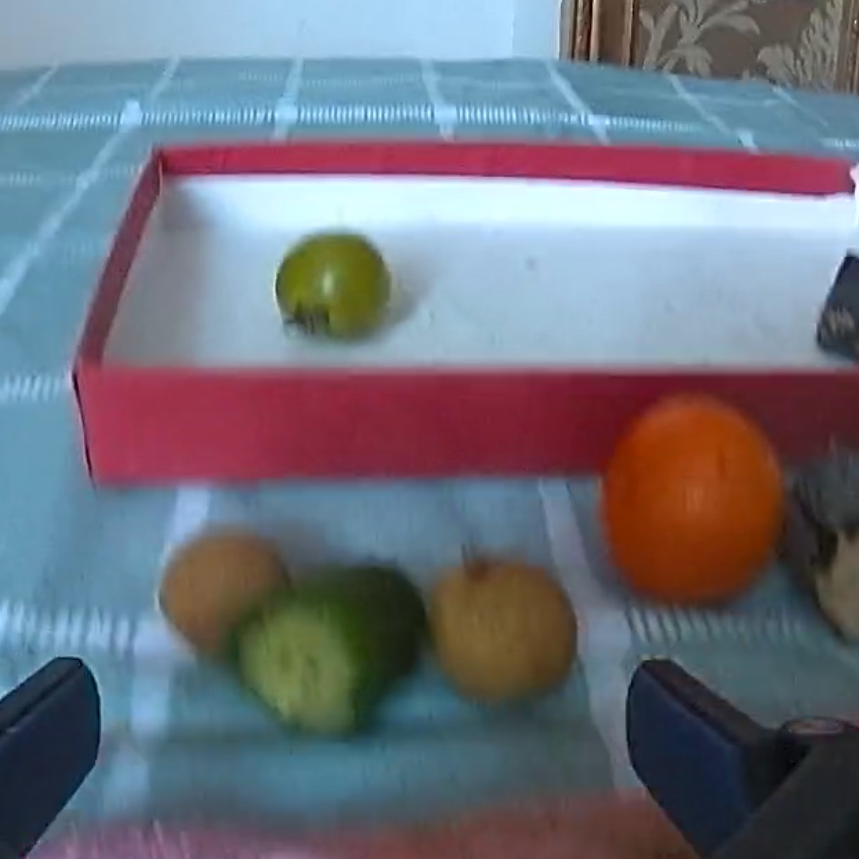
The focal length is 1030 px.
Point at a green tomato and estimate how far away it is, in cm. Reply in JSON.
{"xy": [336, 287], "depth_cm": 29.4}
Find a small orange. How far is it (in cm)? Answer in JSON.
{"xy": [688, 488], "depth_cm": 19.8}
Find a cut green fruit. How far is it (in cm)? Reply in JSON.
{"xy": [336, 637], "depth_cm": 17.2}
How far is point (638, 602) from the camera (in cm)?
21.5
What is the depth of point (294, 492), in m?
0.252
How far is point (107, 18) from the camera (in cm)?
85.6
